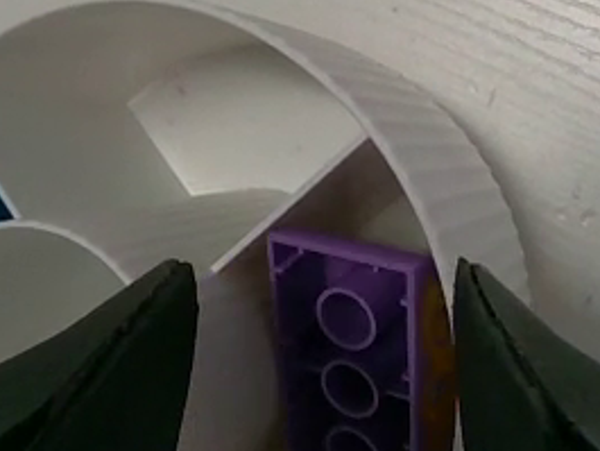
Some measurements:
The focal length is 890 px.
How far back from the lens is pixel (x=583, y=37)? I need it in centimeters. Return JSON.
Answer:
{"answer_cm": 22.9}
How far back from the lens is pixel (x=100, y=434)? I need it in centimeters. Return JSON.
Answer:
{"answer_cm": 10.1}
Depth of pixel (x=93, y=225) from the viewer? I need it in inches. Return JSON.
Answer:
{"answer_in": 6.4}
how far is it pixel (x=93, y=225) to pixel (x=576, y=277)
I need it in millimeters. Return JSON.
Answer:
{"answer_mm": 134}
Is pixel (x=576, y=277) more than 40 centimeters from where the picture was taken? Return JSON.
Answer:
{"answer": false}
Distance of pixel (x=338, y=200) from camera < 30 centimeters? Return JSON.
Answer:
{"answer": true}
